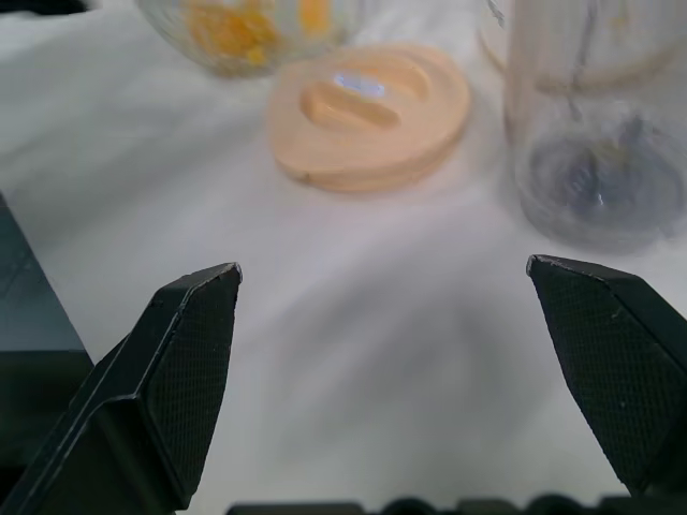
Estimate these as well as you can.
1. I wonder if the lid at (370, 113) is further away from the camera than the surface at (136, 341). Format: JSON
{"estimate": true}
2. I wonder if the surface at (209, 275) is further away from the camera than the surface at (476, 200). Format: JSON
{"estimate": false}
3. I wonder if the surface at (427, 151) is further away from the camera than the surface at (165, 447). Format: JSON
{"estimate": true}
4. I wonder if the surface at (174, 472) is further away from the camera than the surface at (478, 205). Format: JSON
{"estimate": false}
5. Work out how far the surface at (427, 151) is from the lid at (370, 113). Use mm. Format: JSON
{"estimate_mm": 48}
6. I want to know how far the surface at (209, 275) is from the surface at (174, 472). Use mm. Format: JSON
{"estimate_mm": 39}
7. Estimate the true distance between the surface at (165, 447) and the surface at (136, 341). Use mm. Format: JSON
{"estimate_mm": 17}
